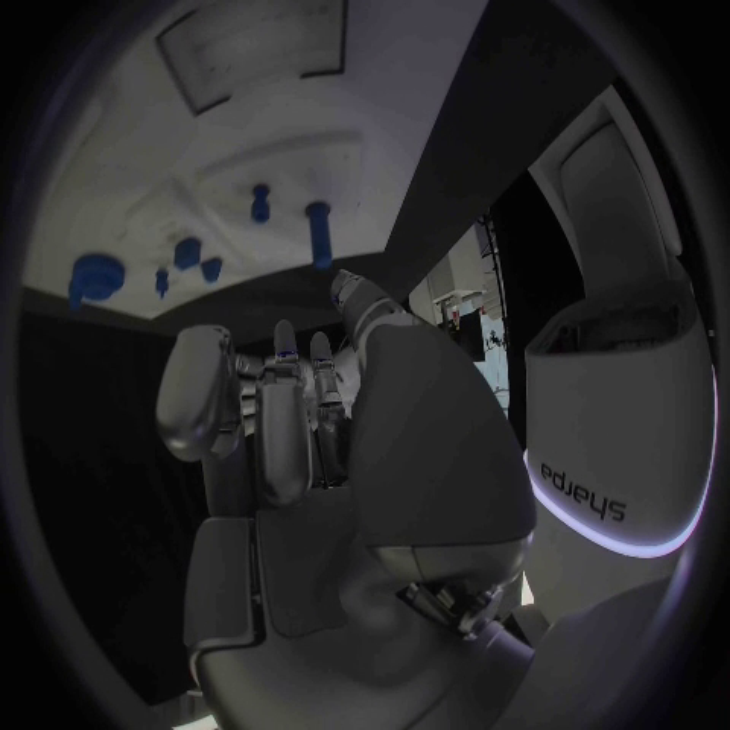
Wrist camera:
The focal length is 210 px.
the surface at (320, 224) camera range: 14.4 cm
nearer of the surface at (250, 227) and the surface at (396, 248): The surface at (250, 227)
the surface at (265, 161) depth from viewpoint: 9.6 cm
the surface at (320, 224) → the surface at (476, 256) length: 199.2 cm
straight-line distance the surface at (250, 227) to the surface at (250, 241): 2.1 cm
